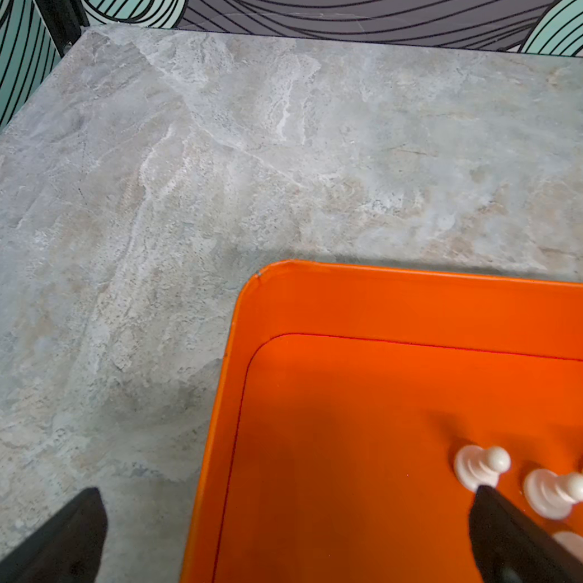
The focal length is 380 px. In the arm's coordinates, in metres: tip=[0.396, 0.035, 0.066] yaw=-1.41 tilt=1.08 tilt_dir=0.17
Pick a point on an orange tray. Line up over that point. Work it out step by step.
Orange tray: at (382, 368)
Going straight down, the gripper lands at: (287, 526)
Offset right in the image ≈ 0.044 m
Offset up in the image ≈ 0.058 m
Image right, in the arm's axes = (cos(yaw), sin(yaw)) = (cos(-1.41), sin(-1.41)) = (0.160, -0.987)
Image up, in the arm's axes = (-sin(yaw), cos(yaw)) = (0.987, 0.160)
Move = offset right × image right + offset up × image up = 0.044 × (0.160, -0.987) + 0.058 × (0.987, 0.160) = (0.064, -0.034) m
Target = tip + move = (0.396, 0.035) + (0.064, -0.034) = (0.460, 0.001) m
Distance to move = √(0.064² + (-0.034)²) = 0.072 m
Lined up before the move (within 0.02 m)? 0.072 ≥ 0.02, so no
